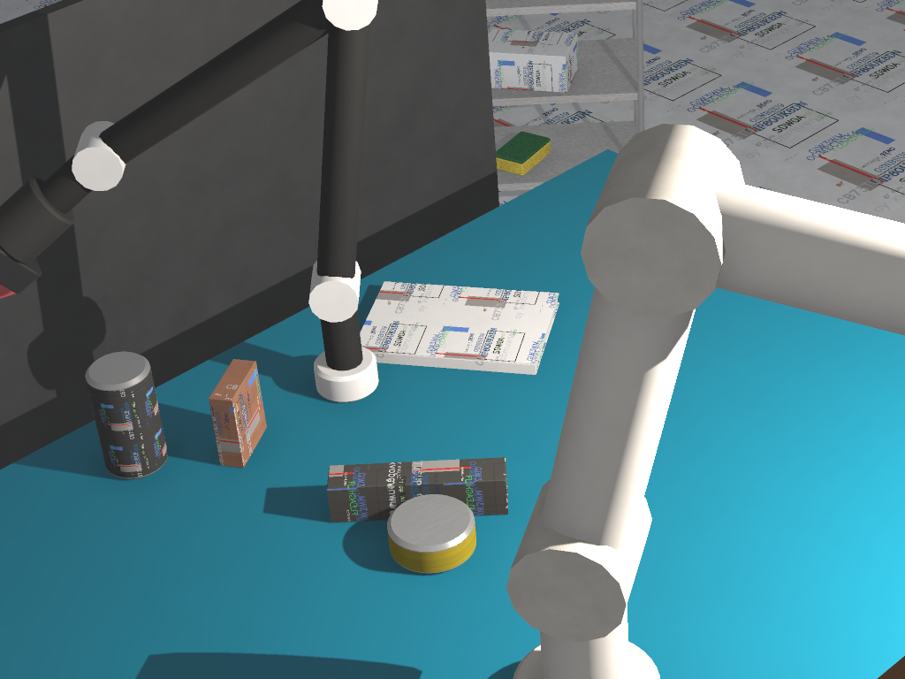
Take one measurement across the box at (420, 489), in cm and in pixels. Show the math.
Physical size ≈ 17.6 cm
Opposite edges: (328, 494), (506, 485)
Size in the image = √((506 - 328)² + (494 - 485)²) = 178 px
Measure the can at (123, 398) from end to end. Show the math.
Physical size ≈ 13.3 cm
Opposite edges: (113, 352), (141, 477)
Size in the image = √((141 - 113)² + (477 - 352)²) = 128 px
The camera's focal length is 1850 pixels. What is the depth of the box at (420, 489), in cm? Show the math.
Depth = focal length × physical size / size in the image = 1850 × 17.6 / 178 = 182.9 cm
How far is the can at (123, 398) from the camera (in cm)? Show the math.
Depth = focal length × physical size / size in the image = 1850 × 13.3 / 128 = 192.2 cm
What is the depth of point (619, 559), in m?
1.464
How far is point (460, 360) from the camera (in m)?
2.044
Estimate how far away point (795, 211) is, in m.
1.268
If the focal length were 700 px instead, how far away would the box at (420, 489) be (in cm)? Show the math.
Depth = focal length × physical size / size in the image = 700 × 17.6 / 178 = 69.2 cm
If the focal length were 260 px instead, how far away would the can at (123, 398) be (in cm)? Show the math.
Depth = focal length × physical size / size in the image = 260 × 13.3 / 128 = 27.0 cm
